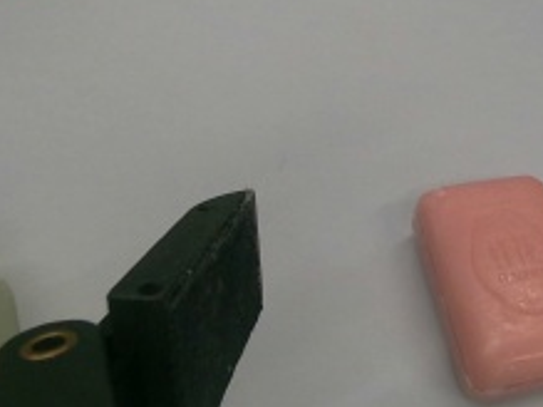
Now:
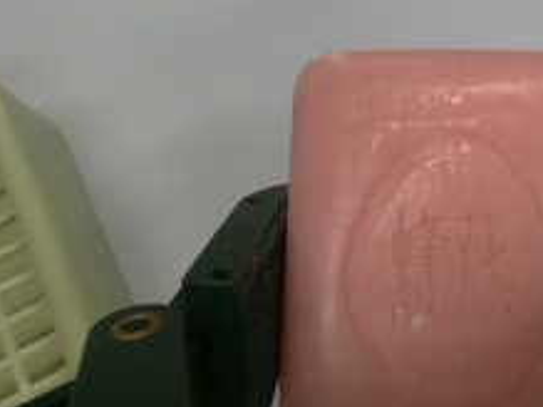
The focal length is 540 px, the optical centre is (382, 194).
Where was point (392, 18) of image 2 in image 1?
[318, 202]
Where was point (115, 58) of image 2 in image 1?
[73, 227]
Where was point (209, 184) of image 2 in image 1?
hidden
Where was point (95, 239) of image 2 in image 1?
hidden
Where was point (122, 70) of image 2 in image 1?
[78, 238]
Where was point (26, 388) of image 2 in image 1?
out of view
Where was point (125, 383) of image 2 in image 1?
on the gripper
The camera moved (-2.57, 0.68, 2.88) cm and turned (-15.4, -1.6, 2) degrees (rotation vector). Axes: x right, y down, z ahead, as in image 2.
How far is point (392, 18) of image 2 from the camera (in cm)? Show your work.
Match in image 1: (318, 202)
Lens distortion: small
With the camera's turn undone = (318, 202) rotated by (15.4, 1.6, -2) degrees = (329, 56)
Parallax in x = 329 - 392 = -63 px
Pixels from centre = 329 - 382 = -53 px
Depth = (focal length * move right - pixels from centre * move ahead) / parallax = (540 * (-2.57) - (-53) * 2.88) / (-63) = (-1387.8 - (-152.64)) / (-63) = -1235.16 / (-63) = 19.6 cm
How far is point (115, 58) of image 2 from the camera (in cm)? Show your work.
Match in image 1: (73, 227)
Lens distortion: small
With the camera's turn undone = (73, 227) rotated by (15.4, 1.6, -2) degrees = (86, 92)
Parallax in y = 92 - 58 = 34 px
Pixels from centre = 92 - 194 = -102 px
Depth = (focal length * move down - pixels from centre * move ahead) / parallax = (540 * 0.68 - (-102) * 2.88) / 34 = (367.2 - (-293.76)) / 34 = 660.96 / 34 = 19.4 cm
